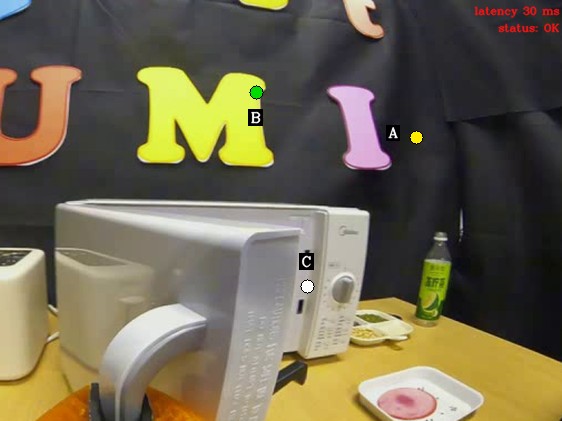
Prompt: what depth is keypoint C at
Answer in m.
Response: Approx. 0.47 m

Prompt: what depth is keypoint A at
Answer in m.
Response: Approx. 1.10 m

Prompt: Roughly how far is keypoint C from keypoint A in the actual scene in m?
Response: Approx. 0.84 m

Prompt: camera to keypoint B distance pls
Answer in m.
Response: Approx. 0.89 m

